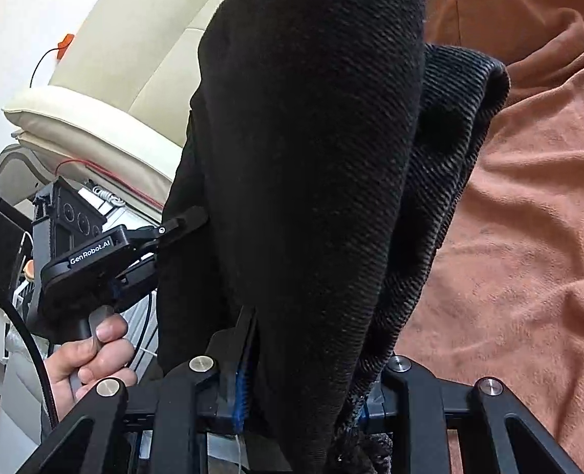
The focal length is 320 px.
> So how far away from us is the spot at <56, 338> in this picture?
Somewhere near 183 millimeters.
> Is it the spot at <422, 261> or the spot at <148, 21> that's farther from the camera?
I think the spot at <148, 21>.
> How far is the spot at <476, 435> from where the picture was taken?
That's 61 millimeters.
> The spot at <416, 284> is how far from the camera?
Approximately 73 millimeters.
> What's the distance from my viewpoint to the spot at <548, 219>?
Around 154 millimeters.
> Give me the direct distance from the spot at <56, 338> to the spot at <416, 284>.
That's roughly 238 millimeters.
> How far off is the spot at <205, 407> from whoever took this picture?
It's 73 millimeters away.
